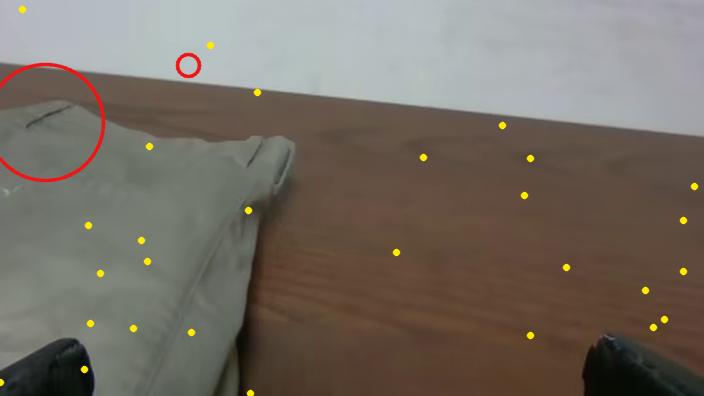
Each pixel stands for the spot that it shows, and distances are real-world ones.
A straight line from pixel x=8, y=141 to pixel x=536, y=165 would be 0.45 m long.
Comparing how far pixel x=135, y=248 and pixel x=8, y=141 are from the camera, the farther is pixel x=8, y=141.
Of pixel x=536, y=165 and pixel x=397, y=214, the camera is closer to pixel x=397, y=214.
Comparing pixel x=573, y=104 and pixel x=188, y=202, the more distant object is pixel x=573, y=104.
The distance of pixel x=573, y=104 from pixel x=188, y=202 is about 0.48 m.
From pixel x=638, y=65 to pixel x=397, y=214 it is 0.36 m.
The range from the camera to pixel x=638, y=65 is 0.58 m.
